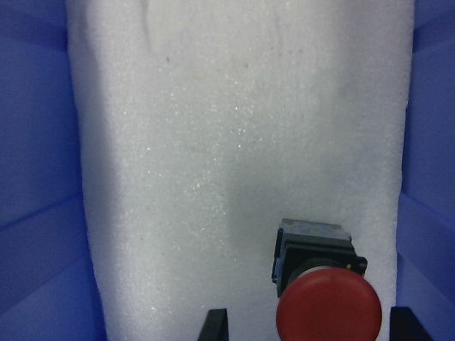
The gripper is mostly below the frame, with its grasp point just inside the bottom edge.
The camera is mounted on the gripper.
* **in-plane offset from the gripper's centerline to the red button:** 0.6 centimetres to the right, 1.5 centimetres up
